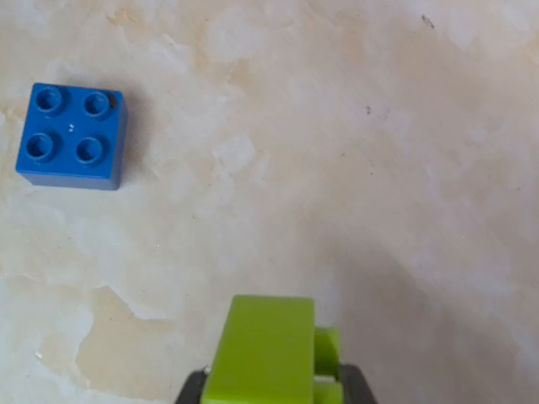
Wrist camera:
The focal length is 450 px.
Does the blue brick near column 73, row 129 have a width smaller than 20mm? Answer in JSON. Answer: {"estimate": false}
Which way sideways should the blue brick near column 73, row 129 move so that it sits halfway across the photo horizontally? Answer in JSON. Answer: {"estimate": "right"}
